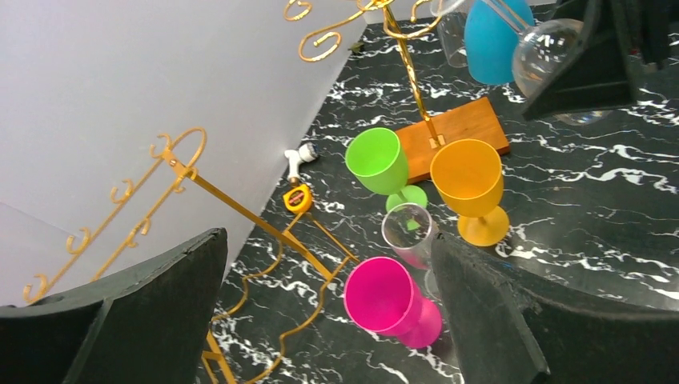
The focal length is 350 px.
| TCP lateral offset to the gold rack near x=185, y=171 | left by 0.16m |
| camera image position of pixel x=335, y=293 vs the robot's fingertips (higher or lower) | lower |
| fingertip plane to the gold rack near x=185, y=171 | 0.19m |
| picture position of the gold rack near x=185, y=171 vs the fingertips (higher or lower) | higher |
